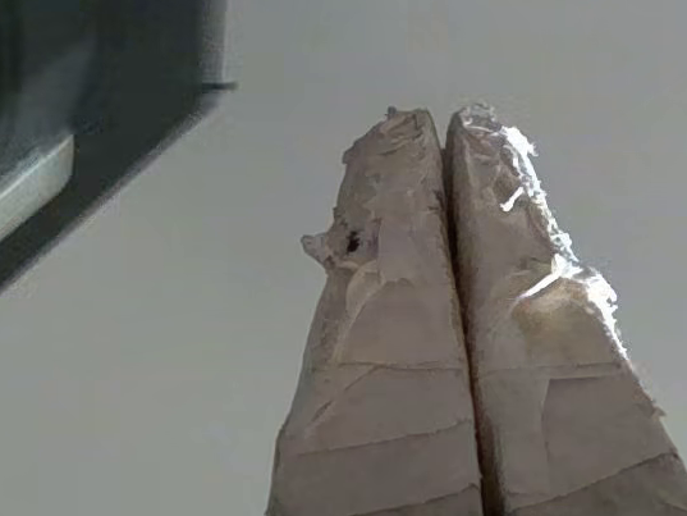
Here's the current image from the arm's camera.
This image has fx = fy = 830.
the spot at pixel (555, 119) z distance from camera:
45cm
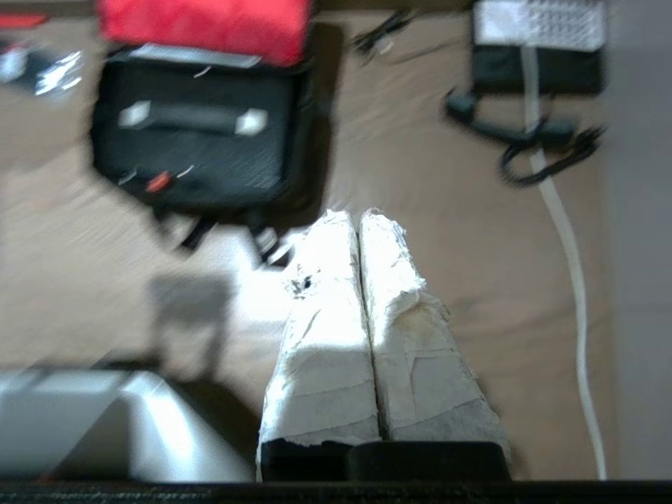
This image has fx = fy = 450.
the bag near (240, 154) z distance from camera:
63cm
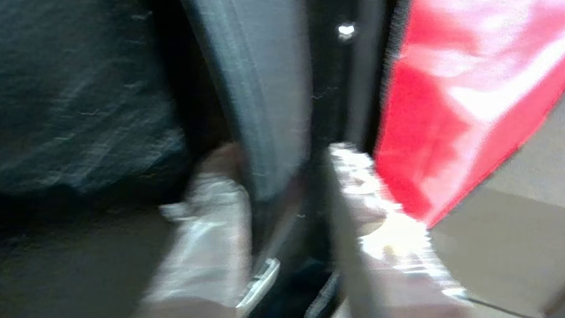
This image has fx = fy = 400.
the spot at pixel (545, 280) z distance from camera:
46cm
